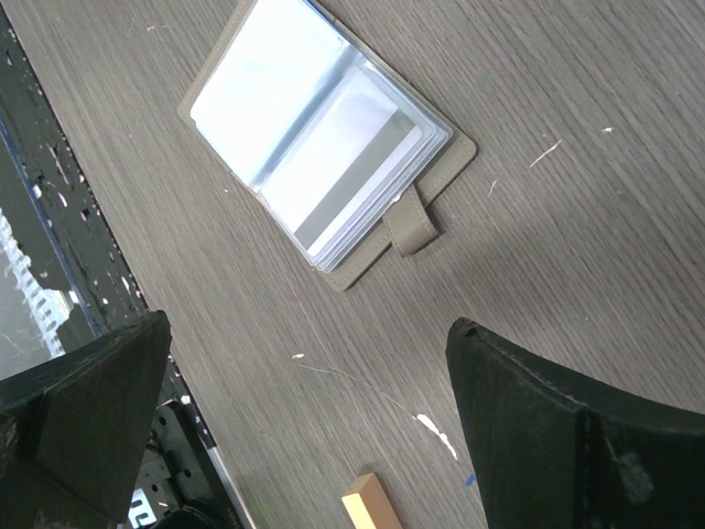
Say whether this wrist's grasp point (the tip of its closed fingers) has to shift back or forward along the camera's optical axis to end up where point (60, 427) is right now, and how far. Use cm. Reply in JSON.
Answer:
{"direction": "back", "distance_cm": 6.5}

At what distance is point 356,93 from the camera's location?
0.782 ft

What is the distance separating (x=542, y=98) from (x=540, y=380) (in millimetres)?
162

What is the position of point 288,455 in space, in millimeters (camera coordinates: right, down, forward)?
(-41, 121, 296)

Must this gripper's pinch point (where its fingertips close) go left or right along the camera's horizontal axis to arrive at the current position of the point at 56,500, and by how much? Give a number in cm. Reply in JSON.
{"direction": "left", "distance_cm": 3.9}

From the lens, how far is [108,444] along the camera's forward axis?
0.103 metres

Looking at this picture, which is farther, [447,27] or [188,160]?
[188,160]

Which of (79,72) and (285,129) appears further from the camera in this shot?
(79,72)

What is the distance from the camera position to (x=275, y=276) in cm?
28.5

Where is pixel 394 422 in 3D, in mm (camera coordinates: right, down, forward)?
(23, 87, 264)

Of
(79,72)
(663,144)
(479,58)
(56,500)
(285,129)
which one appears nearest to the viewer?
(56,500)

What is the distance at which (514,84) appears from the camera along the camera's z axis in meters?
0.220

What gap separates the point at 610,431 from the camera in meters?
0.071

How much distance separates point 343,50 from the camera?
0.788ft

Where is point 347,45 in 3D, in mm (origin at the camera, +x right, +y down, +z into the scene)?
(-3, -109, 239)

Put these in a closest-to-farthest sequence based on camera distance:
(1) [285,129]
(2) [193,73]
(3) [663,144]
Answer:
(3) [663,144], (1) [285,129], (2) [193,73]

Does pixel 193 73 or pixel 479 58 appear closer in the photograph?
pixel 479 58

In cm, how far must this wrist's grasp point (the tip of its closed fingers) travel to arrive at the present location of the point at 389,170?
11.2

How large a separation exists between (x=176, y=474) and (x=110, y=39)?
31.0cm

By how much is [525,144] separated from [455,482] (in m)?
0.173

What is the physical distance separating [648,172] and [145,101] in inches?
11.47

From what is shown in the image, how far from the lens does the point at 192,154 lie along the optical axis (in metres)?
0.301

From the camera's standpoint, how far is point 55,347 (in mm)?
379

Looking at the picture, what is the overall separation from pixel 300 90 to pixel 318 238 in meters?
0.079

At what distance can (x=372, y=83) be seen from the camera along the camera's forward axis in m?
0.235

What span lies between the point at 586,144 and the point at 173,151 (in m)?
0.240

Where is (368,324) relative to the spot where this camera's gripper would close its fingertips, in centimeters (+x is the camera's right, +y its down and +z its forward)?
(2.3, 1.3, 11.5)
